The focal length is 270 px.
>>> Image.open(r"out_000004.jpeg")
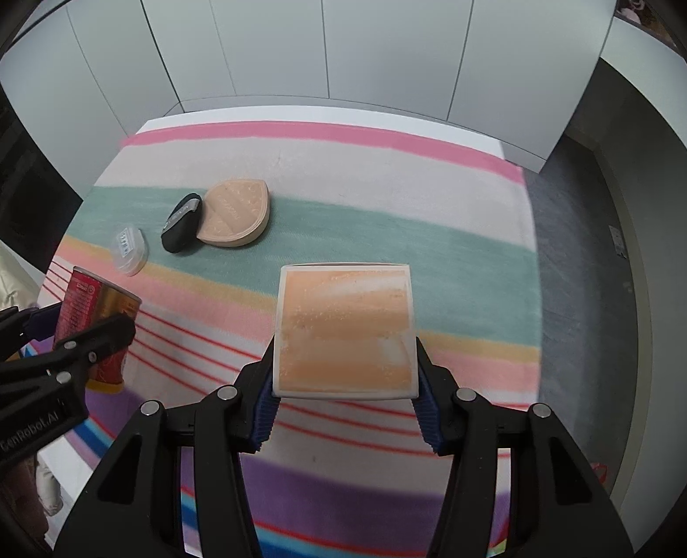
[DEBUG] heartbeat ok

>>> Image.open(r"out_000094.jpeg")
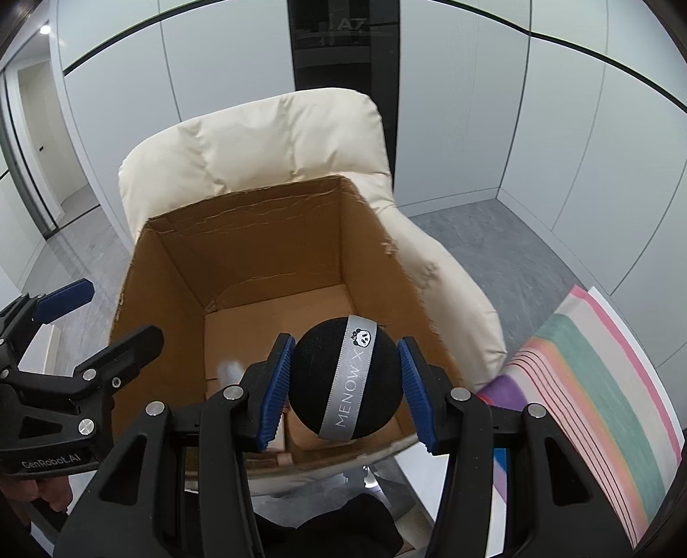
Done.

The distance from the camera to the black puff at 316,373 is 104 mm.
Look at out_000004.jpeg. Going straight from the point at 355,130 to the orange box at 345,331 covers 235 mm.
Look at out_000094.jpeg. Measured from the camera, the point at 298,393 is 103 mm away.
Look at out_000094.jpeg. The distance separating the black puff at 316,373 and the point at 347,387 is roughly 14 mm.
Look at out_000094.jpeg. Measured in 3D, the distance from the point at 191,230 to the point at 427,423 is 359 mm.
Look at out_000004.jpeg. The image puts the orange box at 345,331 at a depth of 92 mm.
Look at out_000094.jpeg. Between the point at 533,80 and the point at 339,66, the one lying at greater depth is the point at 533,80.
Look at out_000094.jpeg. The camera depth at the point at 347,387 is 101 mm.
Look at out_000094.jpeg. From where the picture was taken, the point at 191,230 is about 321 mm away.
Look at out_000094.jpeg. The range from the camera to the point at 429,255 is 375 mm.
